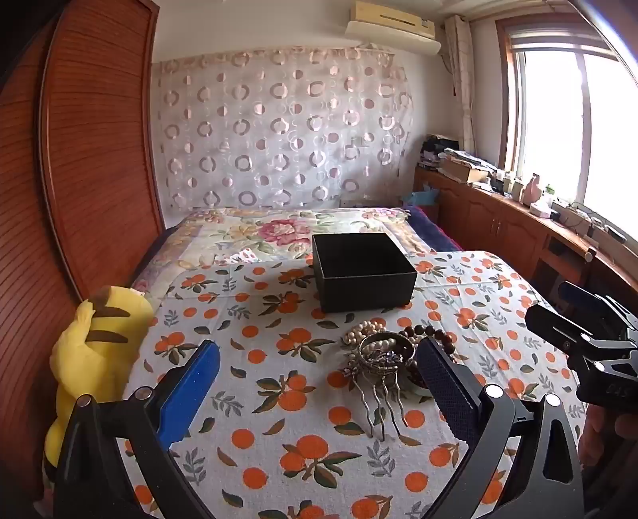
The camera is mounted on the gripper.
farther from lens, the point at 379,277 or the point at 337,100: point at 337,100
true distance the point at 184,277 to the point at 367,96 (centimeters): 214.1
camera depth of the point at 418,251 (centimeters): 107.2
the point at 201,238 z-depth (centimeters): 107.1
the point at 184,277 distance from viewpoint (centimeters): 38.9
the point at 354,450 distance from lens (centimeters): 17.1
